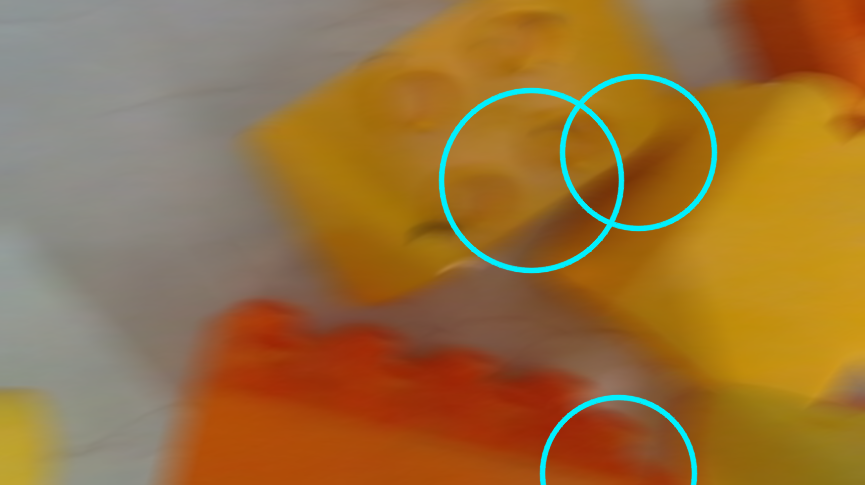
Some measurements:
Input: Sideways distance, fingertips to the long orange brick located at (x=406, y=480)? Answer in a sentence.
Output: I'd say 0.5 cm to the right.
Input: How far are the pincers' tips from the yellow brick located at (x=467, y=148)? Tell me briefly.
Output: 4.0 cm in a straight line.
